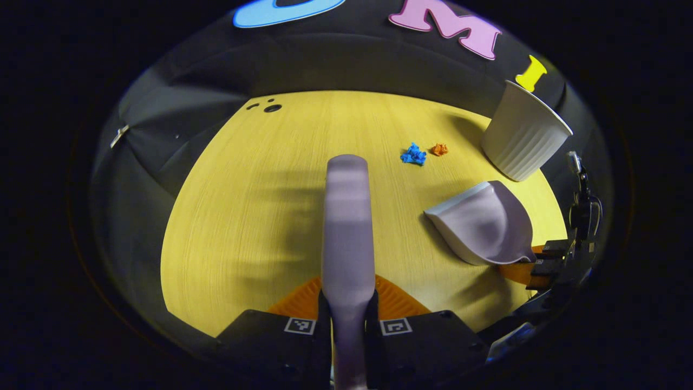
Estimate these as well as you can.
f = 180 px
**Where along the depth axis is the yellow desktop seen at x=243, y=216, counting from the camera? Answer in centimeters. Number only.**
22.5

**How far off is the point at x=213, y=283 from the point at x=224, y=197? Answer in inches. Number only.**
6.2

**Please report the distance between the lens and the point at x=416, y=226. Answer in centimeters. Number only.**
23.2

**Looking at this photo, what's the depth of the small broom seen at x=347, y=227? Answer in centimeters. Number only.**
11.3

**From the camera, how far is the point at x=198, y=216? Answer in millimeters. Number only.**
217

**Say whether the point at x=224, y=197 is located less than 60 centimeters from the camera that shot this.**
yes

